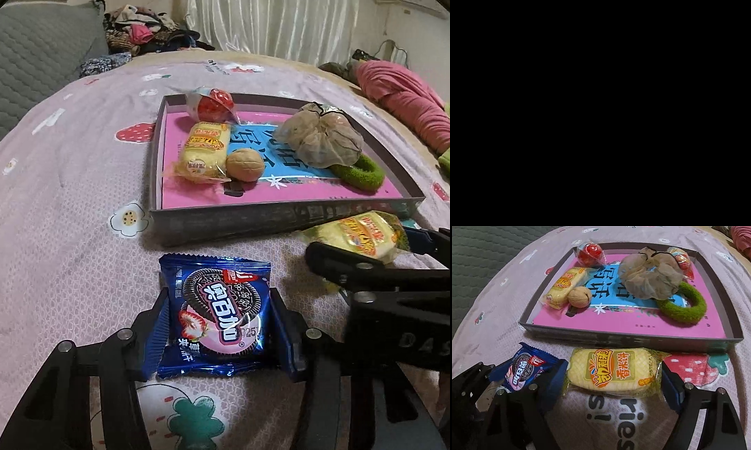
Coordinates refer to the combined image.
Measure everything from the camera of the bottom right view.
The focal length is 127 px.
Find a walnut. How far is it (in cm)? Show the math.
Pixel: (579, 296)
Opposite edges: (575, 307), (584, 286)
Apparent span = √((584 − 575)² + (307 − 286)²) = 23 px
True span ≈ 3.1 cm
Depth = focal length × true span / apparent span = 127 × 3.1 / 23 = 17.1 cm
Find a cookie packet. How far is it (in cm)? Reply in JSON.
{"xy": [524, 371], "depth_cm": 11.2}
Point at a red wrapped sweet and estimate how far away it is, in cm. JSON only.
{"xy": [590, 253], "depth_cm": 20.0}
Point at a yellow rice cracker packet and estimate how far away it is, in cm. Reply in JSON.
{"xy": [612, 371], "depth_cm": 9.7}
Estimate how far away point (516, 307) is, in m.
0.204
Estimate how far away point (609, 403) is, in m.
0.107
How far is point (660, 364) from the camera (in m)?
0.097
